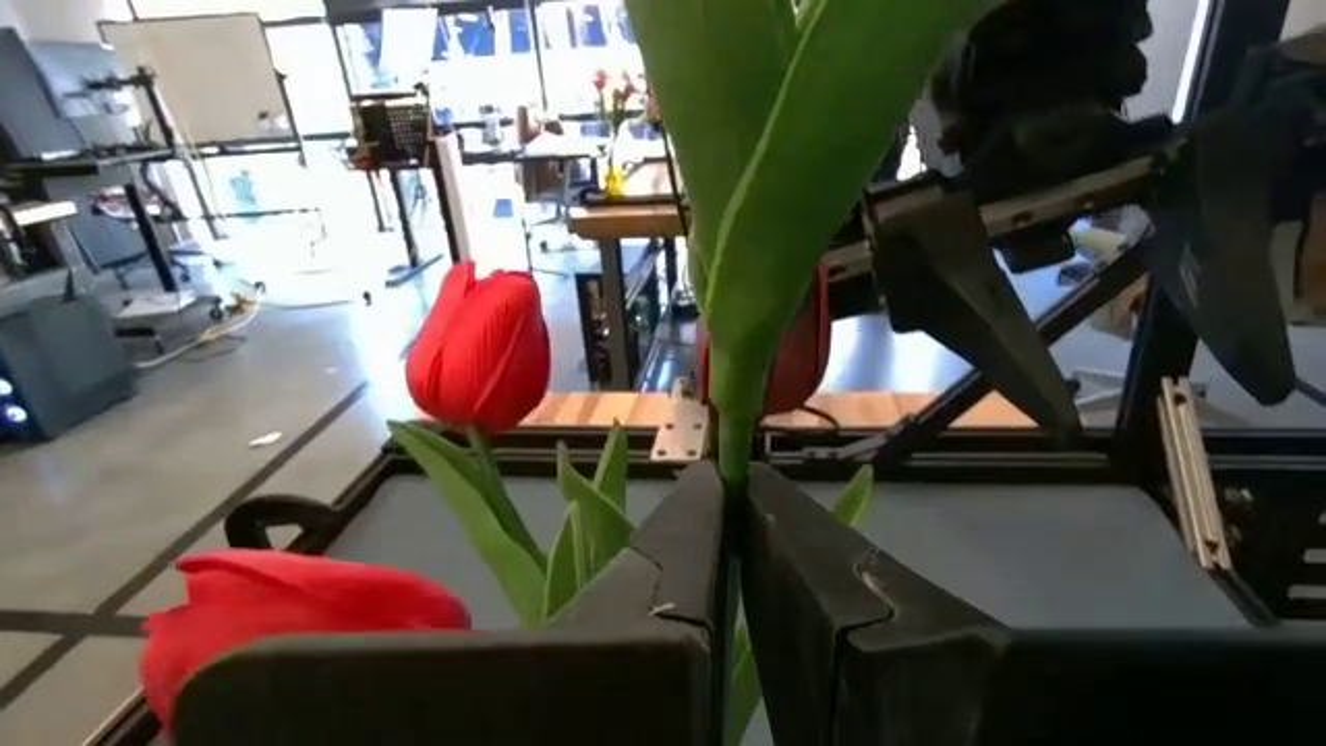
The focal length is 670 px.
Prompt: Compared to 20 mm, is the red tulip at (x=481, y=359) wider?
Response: yes

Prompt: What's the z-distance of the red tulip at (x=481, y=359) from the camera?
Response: 7 in

